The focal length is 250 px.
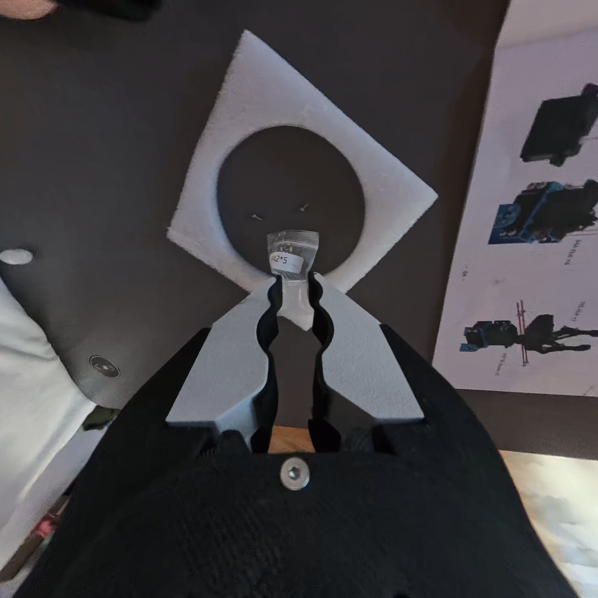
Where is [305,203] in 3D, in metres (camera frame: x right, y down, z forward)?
(0.004, -0.058, 0.153)

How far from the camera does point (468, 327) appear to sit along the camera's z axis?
0.18 m

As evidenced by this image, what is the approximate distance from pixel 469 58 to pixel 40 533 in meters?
1.55

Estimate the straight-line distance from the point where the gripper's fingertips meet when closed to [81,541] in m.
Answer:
0.13

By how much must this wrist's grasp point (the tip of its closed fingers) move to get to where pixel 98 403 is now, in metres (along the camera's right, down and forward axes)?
(-0.258, 0.148, 0.171)

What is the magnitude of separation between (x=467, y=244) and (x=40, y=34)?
25.9 cm

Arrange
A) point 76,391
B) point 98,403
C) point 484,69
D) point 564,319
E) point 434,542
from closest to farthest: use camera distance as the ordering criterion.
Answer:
point 434,542
point 484,69
point 564,319
point 76,391
point 98,403

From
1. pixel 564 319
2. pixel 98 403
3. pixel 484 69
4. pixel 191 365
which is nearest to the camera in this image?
pixel 191 365

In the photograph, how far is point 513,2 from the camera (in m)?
0.10

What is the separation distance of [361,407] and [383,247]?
4.08 inches

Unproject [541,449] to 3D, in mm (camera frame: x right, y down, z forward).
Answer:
(219, 135, 226)

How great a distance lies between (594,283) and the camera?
14.7 cm

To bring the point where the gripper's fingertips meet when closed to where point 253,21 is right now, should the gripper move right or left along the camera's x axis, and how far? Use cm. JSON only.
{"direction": "left", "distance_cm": 1.9}

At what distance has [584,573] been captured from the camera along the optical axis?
2.53 m

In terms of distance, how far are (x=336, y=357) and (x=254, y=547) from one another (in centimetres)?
5.0

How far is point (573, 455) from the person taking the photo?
223mm

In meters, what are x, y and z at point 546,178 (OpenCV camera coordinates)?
(0.123, -0.060, 0.125)

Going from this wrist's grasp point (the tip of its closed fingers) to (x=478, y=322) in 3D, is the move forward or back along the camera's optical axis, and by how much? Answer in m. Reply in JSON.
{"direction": "forward", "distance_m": 0.020}

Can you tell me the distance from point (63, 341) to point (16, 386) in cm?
5.1

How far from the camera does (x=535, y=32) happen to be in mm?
101

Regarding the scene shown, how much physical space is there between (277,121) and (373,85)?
0.160 ft

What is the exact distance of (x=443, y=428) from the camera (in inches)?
2.43

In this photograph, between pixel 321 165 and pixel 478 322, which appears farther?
pixel 478 322

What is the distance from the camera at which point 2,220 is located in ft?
0.66

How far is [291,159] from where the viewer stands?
0.14 metres

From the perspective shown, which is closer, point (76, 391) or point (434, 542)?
point (434, 542)

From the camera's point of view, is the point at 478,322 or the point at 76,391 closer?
the point at 478,322
